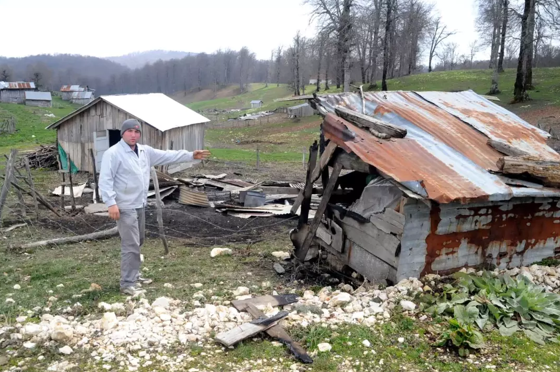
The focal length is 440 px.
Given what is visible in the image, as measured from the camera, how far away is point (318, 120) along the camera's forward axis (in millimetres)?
36575

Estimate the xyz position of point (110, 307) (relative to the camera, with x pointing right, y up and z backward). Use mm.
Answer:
(-1898, -1363, -4873)

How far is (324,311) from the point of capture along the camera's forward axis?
4.88 metres

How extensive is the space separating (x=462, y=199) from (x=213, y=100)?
251 ft

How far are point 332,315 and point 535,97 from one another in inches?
1201

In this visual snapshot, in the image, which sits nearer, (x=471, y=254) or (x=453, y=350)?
(x=453, y=350)

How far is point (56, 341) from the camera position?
13.4ft

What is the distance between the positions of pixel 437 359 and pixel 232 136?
33142 millimetres

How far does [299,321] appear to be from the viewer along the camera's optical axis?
4568mm

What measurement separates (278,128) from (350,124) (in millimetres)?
31496

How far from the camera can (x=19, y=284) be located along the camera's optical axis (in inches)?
233

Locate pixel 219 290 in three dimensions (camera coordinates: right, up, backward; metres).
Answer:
(-0.80, -1.38, -5.78)

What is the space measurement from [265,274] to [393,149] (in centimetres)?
281

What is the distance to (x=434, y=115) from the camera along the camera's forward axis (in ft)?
24.4

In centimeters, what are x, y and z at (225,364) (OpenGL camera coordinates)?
(-48, -156, -382)

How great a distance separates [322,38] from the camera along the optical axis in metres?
30.8

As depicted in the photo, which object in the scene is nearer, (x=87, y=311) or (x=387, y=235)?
(x=87, y=311)

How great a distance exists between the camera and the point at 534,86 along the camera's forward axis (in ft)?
108

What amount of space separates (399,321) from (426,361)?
666 millimetres

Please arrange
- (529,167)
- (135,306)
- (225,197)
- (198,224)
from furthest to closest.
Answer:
(225,197), (198,224), (529,167), (135,306)

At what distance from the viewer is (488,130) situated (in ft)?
23.7

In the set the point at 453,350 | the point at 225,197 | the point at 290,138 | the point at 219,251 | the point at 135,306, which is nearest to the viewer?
the point at 453,350
